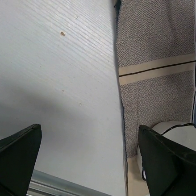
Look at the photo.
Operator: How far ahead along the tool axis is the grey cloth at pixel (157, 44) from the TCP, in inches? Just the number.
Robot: 6.8
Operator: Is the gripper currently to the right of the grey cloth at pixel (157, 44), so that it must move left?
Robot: No
